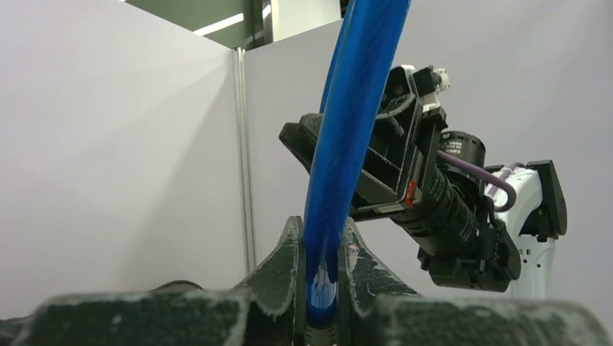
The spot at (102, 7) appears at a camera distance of 85.3 centimeters.
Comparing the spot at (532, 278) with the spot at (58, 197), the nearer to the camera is the spot at (532, 278).
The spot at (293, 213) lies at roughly 108.6 centimeters from the camera.
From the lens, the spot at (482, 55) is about 81.0 centimeters away.
